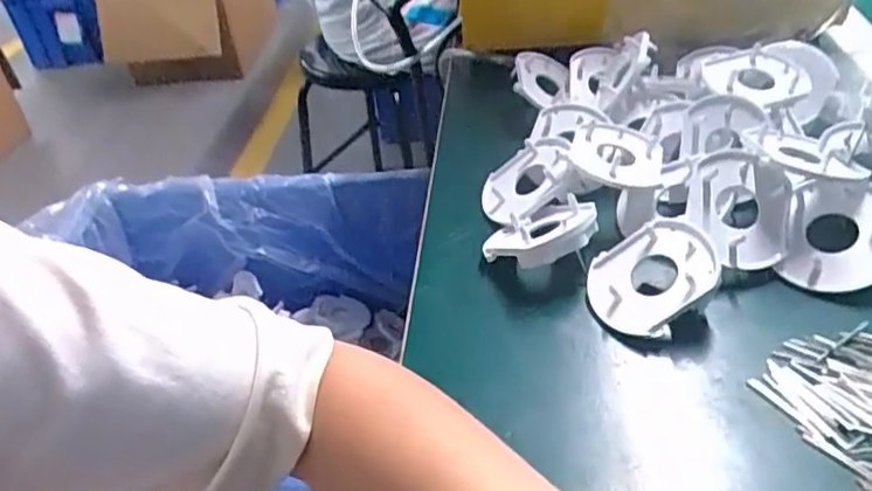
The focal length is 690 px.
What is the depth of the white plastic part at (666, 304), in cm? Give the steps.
Edge pixels: (598, 319), (706, 233)
Real span ≈ 7.5 cm
Apparent span = sqrt((706 - 598)^2 + (319 - 233)^2) = 138 px
Distance = focal length * real span / apparent span = 690 * 7.5 / 138 = 37.5 cm
